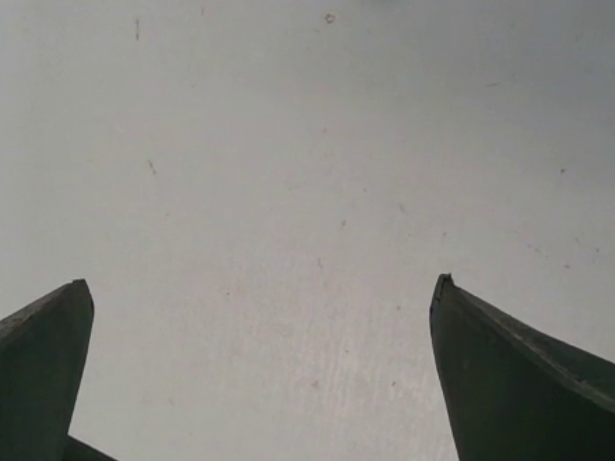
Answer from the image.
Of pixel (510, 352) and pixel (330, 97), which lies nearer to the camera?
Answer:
Pixel (510, 352)
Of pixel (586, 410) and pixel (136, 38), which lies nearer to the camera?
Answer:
Pixel (586, 410)
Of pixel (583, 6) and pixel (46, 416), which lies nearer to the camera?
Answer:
Pixel (46, 416)
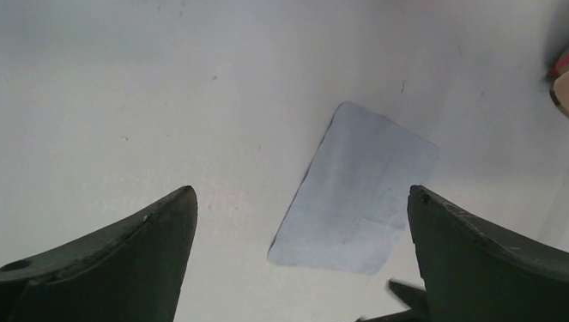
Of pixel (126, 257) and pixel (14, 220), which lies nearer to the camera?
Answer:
Pixel (126, 257)
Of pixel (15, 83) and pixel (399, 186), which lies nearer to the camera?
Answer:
Pixel (15, 83)
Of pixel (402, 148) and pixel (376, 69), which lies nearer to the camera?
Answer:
Pixel (376, 69)
